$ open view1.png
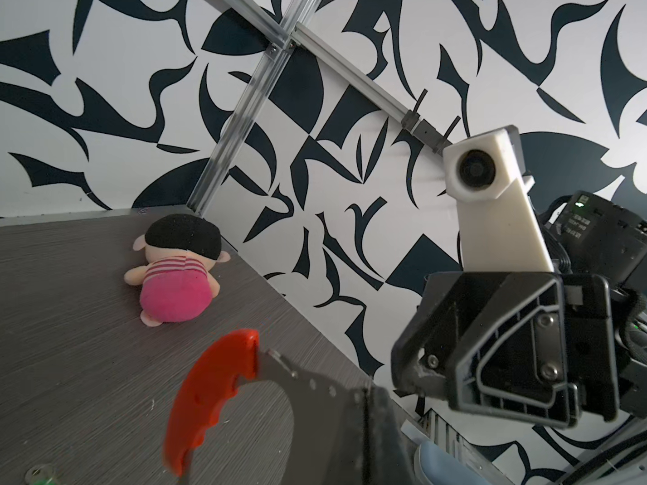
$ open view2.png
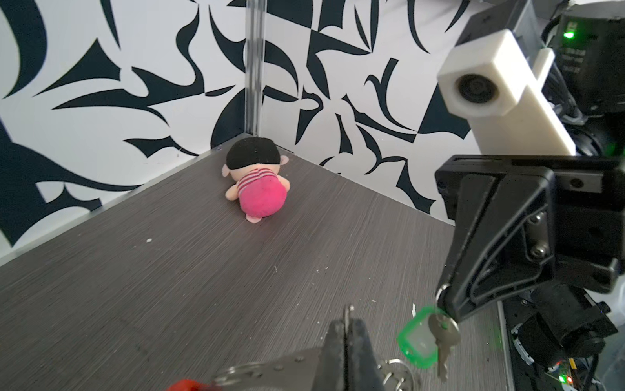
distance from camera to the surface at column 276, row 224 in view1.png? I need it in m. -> 0.757 m
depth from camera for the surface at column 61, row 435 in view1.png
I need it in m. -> 0.337 m
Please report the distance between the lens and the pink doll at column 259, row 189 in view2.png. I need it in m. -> 0.525 m
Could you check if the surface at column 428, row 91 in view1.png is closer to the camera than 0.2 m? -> No
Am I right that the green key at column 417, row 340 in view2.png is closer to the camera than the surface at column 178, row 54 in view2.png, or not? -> Yes
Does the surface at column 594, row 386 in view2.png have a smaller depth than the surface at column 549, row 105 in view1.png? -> Yes
